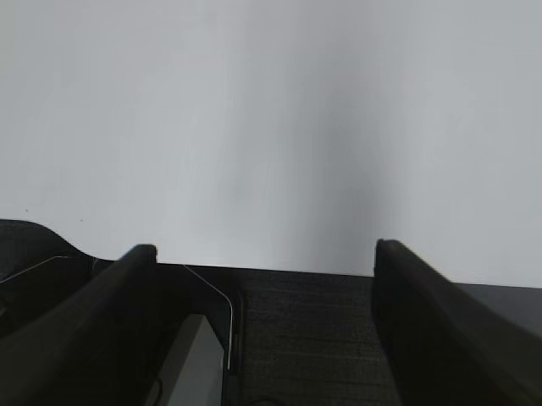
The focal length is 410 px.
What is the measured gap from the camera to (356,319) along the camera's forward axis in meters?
1.000

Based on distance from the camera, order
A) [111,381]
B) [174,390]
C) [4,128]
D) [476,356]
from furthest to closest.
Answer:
1. [174,390]
2. [4,128]
3. [111,381]
4. [476,356]

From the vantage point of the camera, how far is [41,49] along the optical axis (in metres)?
0.295

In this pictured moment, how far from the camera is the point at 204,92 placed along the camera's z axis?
0.299 m

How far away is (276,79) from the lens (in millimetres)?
301

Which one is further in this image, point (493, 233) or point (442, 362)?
point (493, 233)

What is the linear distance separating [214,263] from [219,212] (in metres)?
0.037

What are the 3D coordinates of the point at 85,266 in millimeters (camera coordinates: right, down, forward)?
(-404, 172, 904)

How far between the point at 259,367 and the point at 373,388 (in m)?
0.279

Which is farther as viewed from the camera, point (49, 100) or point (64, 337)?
point (49, 100)

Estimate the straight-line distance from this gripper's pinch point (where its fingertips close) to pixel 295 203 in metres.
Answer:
0.183

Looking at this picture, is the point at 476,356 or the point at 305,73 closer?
the point at 476,356

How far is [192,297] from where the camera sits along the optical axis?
0.885 m

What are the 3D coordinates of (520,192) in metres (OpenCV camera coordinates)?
(0.182, 0.004, 0.309)

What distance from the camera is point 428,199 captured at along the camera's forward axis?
12.06 inches

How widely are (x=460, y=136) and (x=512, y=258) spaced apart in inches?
3.86

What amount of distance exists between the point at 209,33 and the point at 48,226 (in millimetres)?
179

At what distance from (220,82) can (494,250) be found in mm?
235

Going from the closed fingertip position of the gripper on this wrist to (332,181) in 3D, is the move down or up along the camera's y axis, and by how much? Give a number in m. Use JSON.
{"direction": "up", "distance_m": 0.030}

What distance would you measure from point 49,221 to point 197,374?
51.3 centimetres

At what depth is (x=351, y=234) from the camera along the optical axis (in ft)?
0.999

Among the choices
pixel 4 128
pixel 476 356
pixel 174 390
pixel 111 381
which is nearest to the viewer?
pixel 476 356

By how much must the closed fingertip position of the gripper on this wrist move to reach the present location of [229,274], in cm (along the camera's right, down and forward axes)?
(-10.3, 18.2, 86.4)

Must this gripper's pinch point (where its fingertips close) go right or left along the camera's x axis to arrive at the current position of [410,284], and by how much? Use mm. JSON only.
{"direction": "right", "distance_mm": 32}

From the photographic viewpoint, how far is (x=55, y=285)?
89.8 cm

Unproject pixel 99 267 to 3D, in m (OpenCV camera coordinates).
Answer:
(-0.375, 0.174, 0.904)

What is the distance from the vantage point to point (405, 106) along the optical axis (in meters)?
0.305
